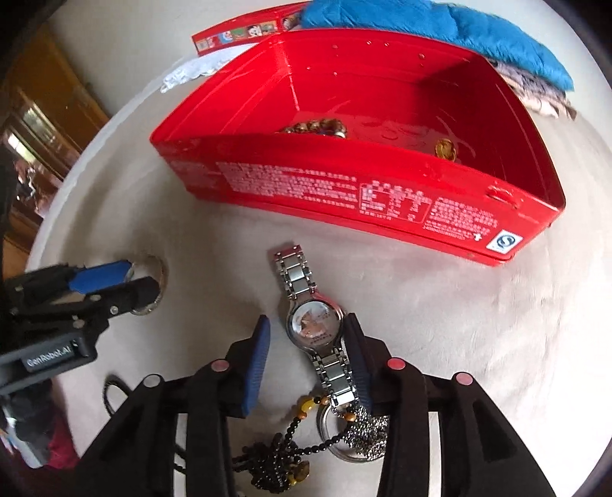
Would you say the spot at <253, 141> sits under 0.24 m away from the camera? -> yes
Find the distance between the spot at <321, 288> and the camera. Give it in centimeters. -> 13.1 cm
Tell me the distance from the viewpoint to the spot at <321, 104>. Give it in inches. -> 8.0 in
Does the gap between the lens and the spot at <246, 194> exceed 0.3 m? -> no
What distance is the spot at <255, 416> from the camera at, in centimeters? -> 10.9 cm
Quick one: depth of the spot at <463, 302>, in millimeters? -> 113 mm
